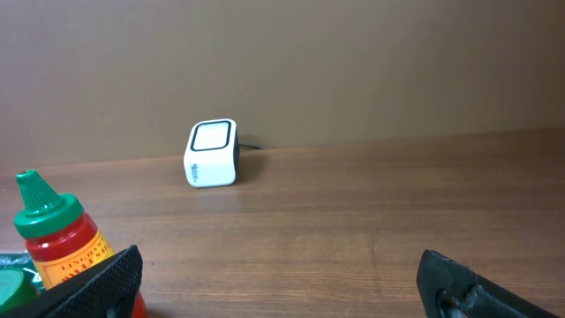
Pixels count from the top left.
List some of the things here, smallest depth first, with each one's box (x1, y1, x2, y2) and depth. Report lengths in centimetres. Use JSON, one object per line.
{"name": "green lid", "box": [14, 170, 83, 238], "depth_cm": 20.2}
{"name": "red sauce bottle", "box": [14, 170, 147, 318], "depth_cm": 20.8}
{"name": "white cube device", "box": [184, 118, 239, 187], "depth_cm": 50.1}

